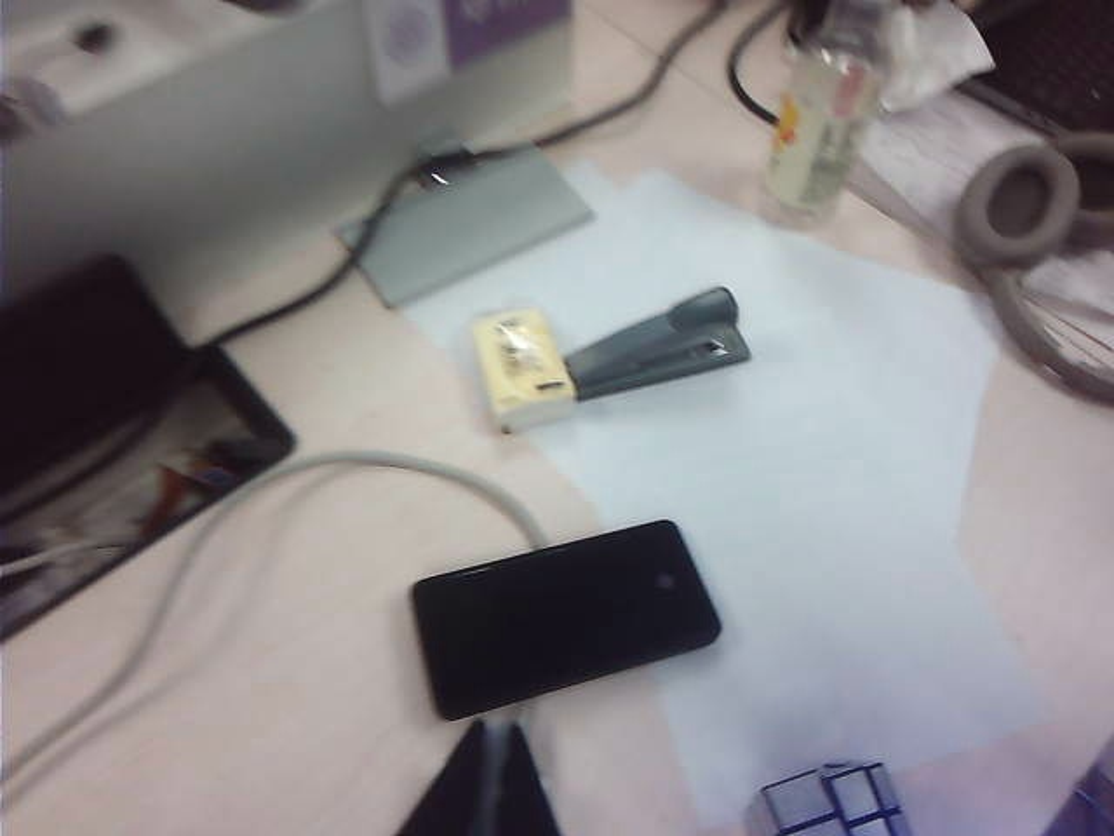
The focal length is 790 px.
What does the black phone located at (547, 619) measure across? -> 7.8 cm
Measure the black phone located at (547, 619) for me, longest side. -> 16.6 cm
